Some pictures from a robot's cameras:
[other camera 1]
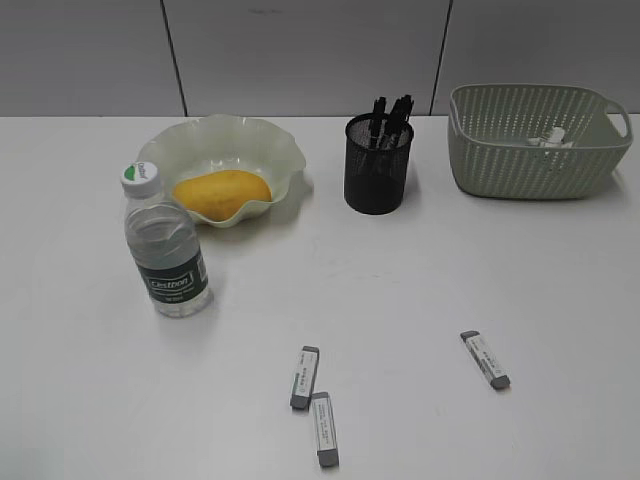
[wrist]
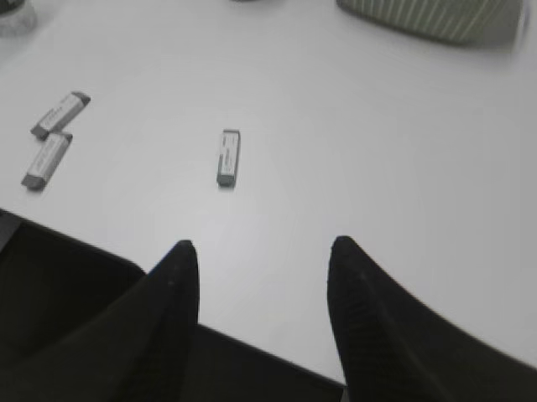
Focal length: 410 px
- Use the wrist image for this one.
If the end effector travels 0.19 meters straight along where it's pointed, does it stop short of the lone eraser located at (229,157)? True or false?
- true
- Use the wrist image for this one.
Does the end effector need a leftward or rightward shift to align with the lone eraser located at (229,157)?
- left
